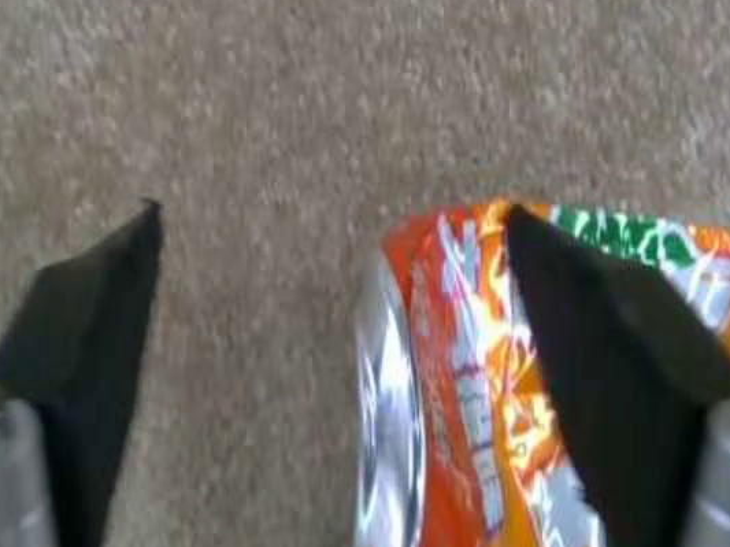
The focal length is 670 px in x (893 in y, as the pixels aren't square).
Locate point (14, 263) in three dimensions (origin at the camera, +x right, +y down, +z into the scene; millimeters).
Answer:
(-98, -2, 174)

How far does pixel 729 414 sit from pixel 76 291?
0.282 ft

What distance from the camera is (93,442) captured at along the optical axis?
0.086m

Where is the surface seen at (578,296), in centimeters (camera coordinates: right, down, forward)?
(3.3, 0.3, 10.9)

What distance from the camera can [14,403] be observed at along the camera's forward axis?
74mm

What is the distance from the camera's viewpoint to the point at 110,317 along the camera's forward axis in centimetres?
9.5

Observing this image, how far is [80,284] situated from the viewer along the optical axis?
9.4 cm

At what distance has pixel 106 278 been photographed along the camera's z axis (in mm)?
95

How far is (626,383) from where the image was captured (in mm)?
98

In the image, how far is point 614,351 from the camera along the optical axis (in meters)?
0.100

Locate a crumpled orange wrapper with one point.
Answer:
(471,451)

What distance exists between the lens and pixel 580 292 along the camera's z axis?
0.108 metres
